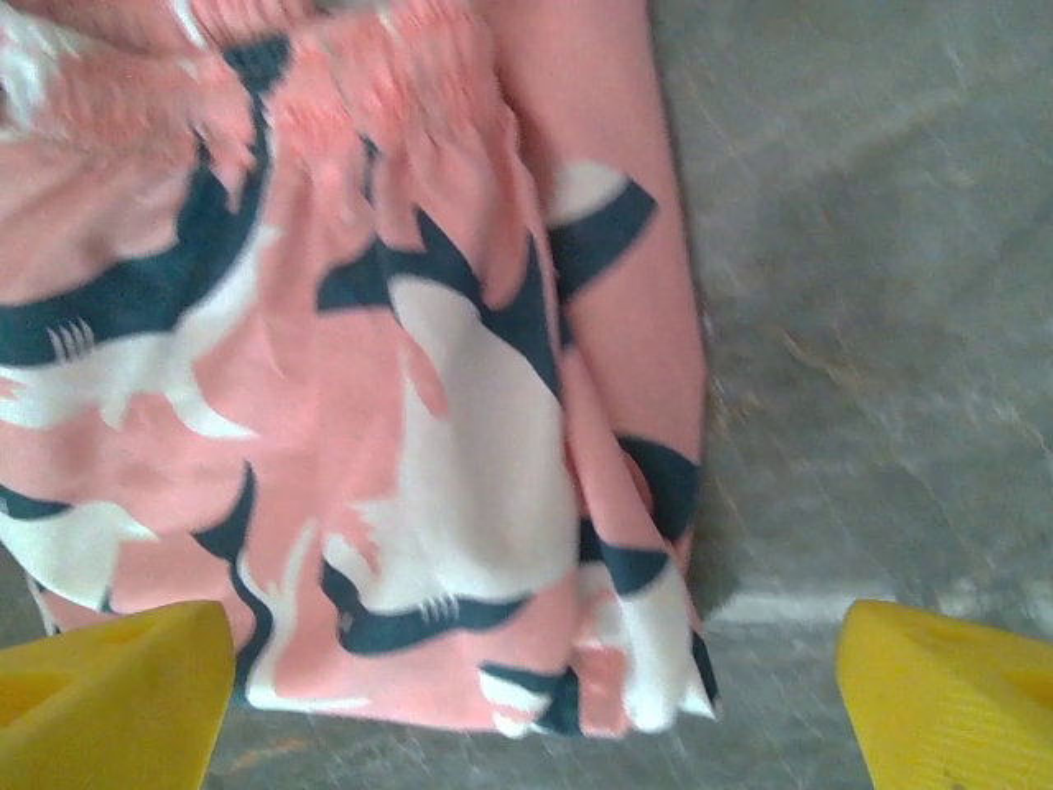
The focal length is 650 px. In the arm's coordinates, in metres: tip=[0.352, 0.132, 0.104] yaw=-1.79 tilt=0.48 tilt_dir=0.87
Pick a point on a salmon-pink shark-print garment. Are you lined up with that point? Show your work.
Salmon-pink shark-print garment: at (352, 371)
Going straight down, the gripper lands at: (640, 494)
Offset right in the image ≈ -0.069 m
Offset up in the image ≈ 0.024 m
Image right, in the arm's axes = (cos(yaw), sin(yaw)) = (cos(-1.79), sin(-1.79)) = (-0.217, -0.976)
Image up, in the arm's axes = (-sin(yaw), cos(yaw)) = (0.976, -0.217)
Move = offset right * image right + offset up * image up = -0.069 * (-0.217, -0.976) + 0.024 * (0.976, -0.217) = (0.038, 0.062) m
Goal = tip + move = (0.352, 0.132) + (0.038, 0.062) = (0.390, 0.194) m
Length of the move = sqrt(0.038^2 + 0.062^2) = 0.073 m
Lined up (within 0.02 m)? 0.073 >= 0.02, so no
